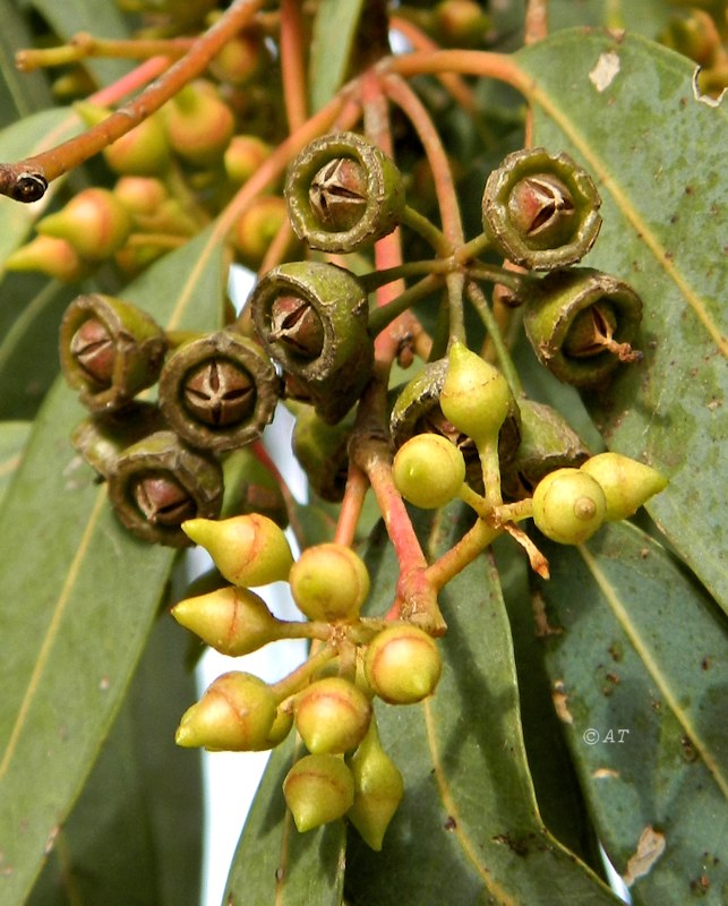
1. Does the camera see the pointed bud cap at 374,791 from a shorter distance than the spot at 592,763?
yes
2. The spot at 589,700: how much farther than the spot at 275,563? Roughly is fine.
Just about 0.04 meters.
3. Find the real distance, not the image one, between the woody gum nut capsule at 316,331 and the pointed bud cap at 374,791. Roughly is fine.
Looks like 0.05 meters.
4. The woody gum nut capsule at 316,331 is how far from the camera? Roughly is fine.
The woody gum nut capsule at 316,331 sits about 0.20 meters away.
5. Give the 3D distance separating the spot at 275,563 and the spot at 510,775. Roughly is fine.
Close to 0.04 meters.
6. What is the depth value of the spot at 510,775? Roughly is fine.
Depth: 0.21 meters.
